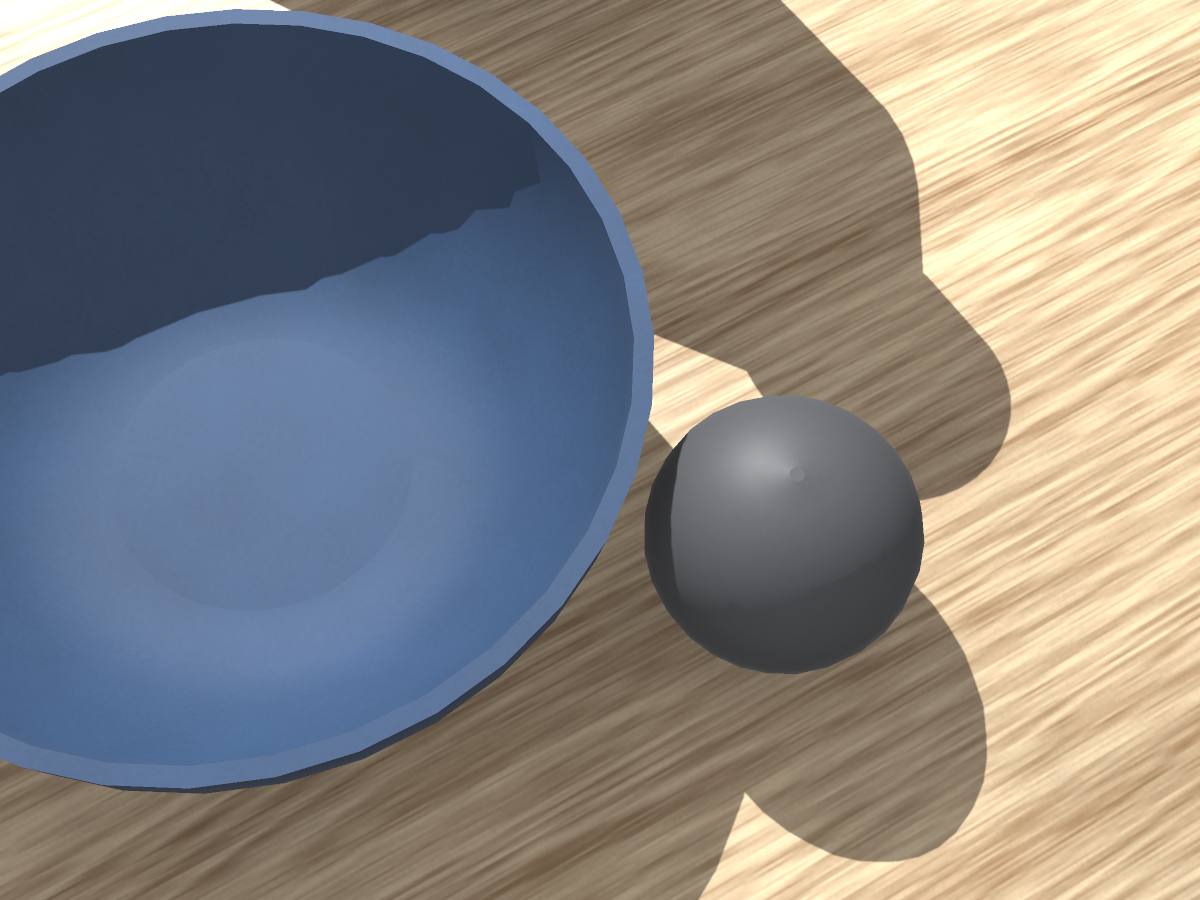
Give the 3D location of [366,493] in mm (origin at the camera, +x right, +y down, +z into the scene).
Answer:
(-39, 7, 286)

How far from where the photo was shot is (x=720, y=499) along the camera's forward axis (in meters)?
0.247

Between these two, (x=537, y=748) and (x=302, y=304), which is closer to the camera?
(x=537, y=748)

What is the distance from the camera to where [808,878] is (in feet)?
0.861

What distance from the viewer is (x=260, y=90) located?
0.952 ft

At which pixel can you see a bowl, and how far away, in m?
(292, 394), 0.295 m

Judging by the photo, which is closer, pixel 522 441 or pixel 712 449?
pixel 712 449

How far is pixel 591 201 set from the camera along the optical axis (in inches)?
10.42

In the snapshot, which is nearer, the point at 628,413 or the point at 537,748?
the point at 628,413

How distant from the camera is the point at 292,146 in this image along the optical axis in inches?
11.65

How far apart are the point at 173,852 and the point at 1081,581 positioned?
15.2 cm

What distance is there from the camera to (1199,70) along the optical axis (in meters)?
0.330

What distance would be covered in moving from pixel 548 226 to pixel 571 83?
2.35 inches

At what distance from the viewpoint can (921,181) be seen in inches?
12.55

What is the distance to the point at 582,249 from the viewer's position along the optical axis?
0.273 m

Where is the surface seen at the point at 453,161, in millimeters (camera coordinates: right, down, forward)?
(-25, -49, 289)

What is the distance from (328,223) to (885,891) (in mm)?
146

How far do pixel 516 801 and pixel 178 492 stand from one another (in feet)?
0.253
